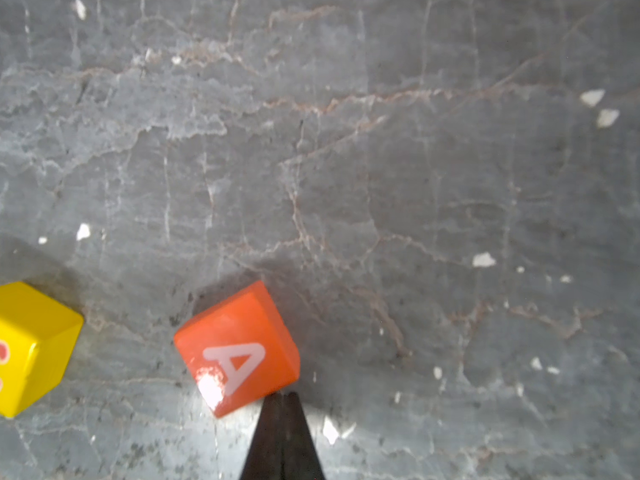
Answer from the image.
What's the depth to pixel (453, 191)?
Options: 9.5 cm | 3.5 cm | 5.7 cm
9.5 cm
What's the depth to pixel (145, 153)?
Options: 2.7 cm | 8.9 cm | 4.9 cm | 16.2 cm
8.9 cm
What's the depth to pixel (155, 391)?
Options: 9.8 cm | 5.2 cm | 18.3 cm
9.8 cm
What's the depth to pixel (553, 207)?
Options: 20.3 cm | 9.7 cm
9.7 cm
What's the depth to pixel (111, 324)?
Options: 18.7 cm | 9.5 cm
9.5 cm
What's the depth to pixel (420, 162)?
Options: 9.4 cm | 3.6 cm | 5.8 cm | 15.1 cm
9.4 cm
